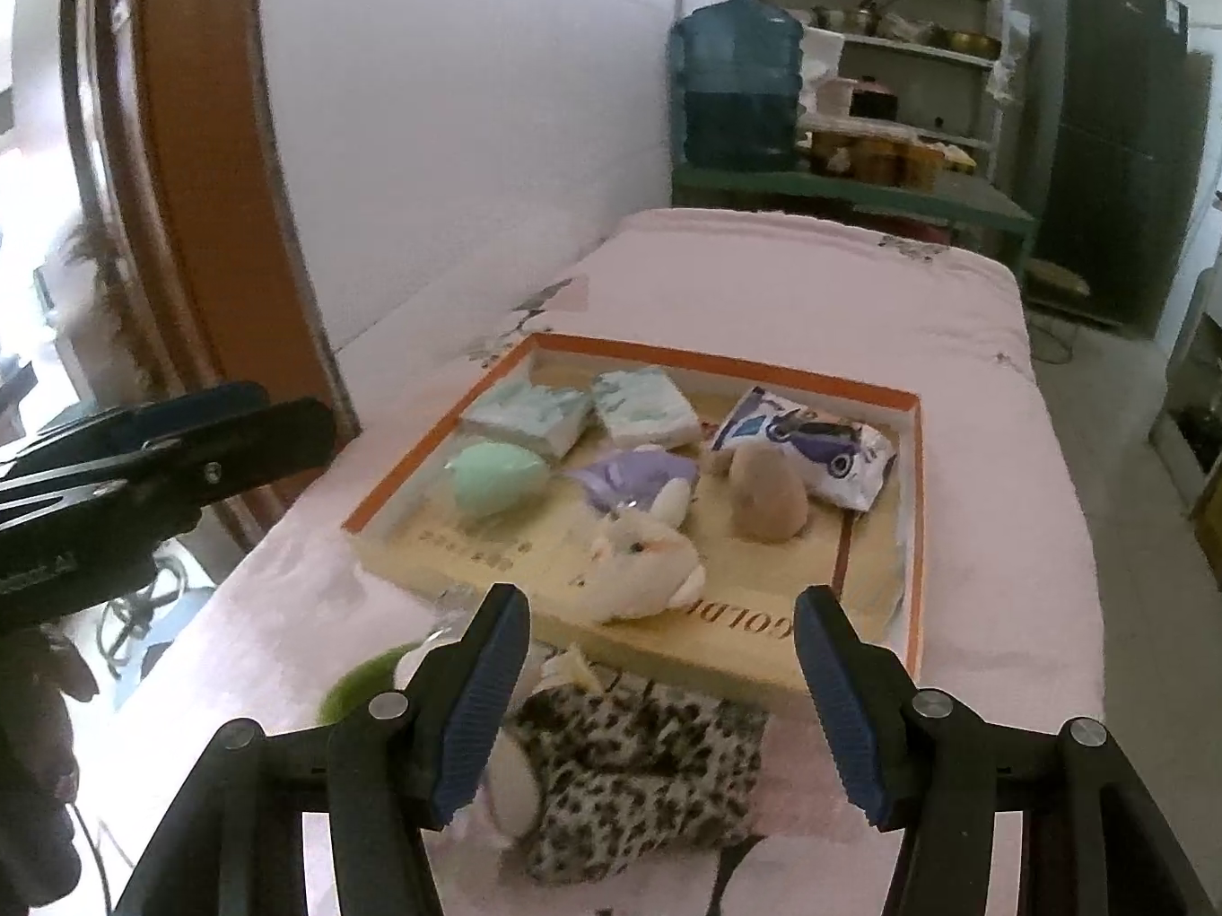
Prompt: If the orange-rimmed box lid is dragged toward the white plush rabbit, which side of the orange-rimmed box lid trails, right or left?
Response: right

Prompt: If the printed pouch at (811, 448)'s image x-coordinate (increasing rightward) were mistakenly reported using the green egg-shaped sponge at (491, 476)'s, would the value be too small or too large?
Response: too small

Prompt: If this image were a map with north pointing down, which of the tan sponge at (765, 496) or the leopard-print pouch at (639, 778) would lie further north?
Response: the leopard-print pouch

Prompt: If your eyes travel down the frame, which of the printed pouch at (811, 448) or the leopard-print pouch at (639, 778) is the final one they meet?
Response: the leopard-print pouch

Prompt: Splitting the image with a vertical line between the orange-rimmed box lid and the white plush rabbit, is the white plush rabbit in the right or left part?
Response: left

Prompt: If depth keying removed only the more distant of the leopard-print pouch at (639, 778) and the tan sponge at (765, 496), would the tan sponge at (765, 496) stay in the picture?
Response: no

